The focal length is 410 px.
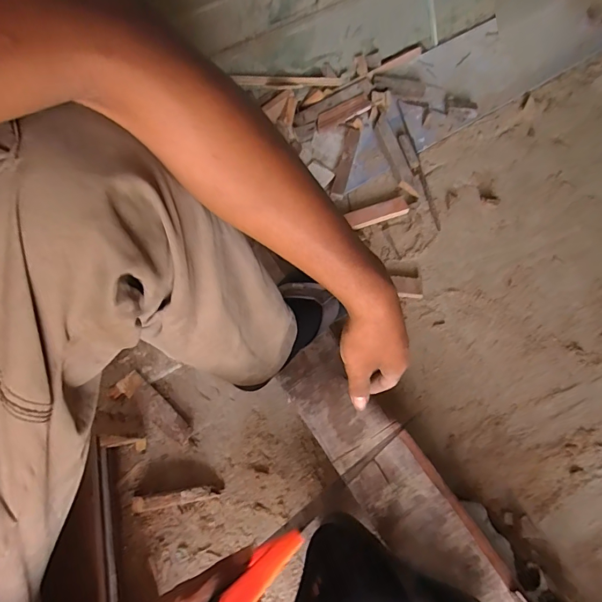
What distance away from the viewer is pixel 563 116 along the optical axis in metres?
0.99

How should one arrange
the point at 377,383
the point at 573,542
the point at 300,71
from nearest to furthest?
the point at 377,383, the point at 573,542, the point at 300,71

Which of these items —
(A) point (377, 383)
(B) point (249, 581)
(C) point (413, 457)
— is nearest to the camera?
(B) point (249, 581)

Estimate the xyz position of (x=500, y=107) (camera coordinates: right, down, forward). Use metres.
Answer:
(0.479, -0.464, 0.976)

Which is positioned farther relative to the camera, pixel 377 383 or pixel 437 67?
pixel 437 67

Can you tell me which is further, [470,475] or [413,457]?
[470,475]

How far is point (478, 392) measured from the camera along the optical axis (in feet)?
2.45

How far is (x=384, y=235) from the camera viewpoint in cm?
83.7

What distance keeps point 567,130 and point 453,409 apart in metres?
0.74

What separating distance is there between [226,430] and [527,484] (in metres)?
0.52

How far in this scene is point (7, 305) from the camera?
19.9cm

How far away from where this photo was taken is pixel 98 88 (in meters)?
0.19

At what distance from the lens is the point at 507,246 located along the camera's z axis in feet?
2.78

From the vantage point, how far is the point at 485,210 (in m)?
0.87

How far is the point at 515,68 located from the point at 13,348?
1219 millimetres

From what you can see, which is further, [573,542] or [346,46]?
[346,46]

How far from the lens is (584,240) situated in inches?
34.23

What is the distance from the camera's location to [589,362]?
77.8 centimetres

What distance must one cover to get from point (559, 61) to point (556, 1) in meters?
0.18

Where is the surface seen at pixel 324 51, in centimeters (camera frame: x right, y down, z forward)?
(5.3, -55.7, 91.0)

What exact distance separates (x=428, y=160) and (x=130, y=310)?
835 mm

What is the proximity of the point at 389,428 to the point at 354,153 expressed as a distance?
580 millimetres

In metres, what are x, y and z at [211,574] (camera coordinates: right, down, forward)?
(-0.076, 0.231, 0.345)
